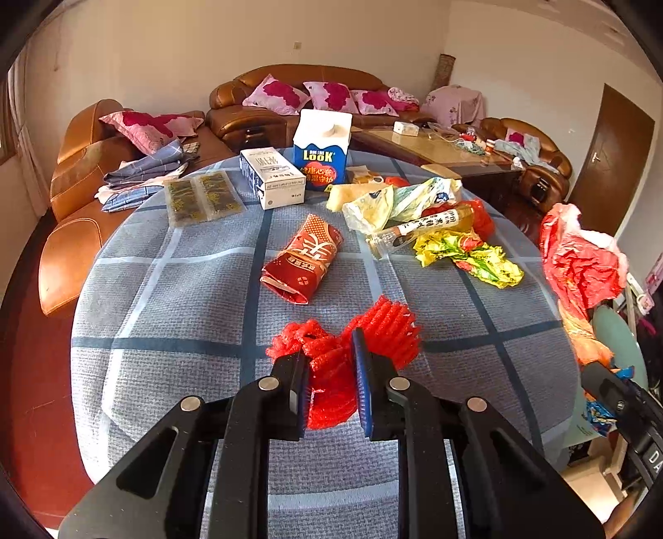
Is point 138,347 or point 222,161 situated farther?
point 222,161

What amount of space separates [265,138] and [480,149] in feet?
4.977

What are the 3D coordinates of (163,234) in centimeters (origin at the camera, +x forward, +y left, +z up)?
(24.5, 19.4, 4.5)

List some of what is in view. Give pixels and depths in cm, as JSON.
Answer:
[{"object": "checked tablecloth", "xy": [174, 299], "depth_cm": 18.4}]

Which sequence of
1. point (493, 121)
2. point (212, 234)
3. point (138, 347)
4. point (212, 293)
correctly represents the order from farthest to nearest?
point (493, 121) → point (212, 234) → point (212, 293) → point (138, 347)

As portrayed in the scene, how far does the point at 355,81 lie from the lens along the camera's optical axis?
2179 millimetres

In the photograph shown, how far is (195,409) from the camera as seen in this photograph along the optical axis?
60 millimetres

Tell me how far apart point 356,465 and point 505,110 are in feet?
13.676

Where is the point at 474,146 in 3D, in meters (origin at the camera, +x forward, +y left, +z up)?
(1.391, -0.967, 0.860)

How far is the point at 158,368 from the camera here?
0.449ft

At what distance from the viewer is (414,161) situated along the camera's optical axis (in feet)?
3.362

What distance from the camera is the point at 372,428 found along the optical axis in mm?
65

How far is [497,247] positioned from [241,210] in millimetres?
291

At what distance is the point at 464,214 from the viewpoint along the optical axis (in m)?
0.213

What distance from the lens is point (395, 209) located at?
0.818 feet

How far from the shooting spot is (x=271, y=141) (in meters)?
1.644

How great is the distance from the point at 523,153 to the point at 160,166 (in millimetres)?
3079

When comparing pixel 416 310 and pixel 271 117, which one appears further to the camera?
pixel 271 117
